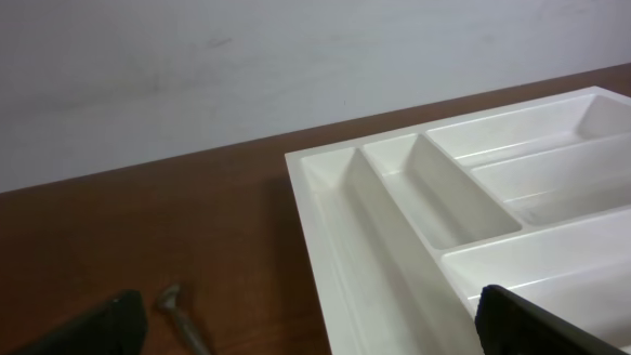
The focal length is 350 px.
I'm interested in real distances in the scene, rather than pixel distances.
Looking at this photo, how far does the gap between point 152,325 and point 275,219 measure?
0.167 metres

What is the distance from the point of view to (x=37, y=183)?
22.64 inches

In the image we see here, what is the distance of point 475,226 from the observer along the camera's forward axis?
0.336m

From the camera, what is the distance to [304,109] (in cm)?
61.0

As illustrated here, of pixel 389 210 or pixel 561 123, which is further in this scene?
pixel 561 123

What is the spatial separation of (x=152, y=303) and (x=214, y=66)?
368mm

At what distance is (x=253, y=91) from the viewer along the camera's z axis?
0.580 metres

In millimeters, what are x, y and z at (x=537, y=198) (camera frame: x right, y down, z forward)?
(238, 23, 375)

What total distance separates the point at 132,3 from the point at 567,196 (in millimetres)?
602

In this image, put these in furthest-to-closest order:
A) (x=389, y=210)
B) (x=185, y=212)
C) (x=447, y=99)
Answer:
(x=447, y=99)
(x=185, y=212)
(x=389, y=210)

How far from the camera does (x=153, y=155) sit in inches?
23.39

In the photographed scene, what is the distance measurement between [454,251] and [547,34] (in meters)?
0.566

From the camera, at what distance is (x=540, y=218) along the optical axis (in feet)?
1.145

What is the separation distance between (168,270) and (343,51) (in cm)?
42.1

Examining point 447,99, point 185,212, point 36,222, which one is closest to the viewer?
point 185,212

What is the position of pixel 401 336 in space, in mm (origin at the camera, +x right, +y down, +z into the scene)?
(65, 121, 266)

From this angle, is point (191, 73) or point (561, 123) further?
point (191, 73)

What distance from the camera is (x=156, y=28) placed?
1.680 ft

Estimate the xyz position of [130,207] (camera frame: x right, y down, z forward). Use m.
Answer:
(-0.256, 0.041, 0.482)

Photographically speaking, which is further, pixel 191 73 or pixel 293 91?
pixel 293 91

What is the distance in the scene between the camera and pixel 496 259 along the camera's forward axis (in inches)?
10.75

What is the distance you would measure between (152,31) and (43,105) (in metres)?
0.200

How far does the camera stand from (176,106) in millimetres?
566
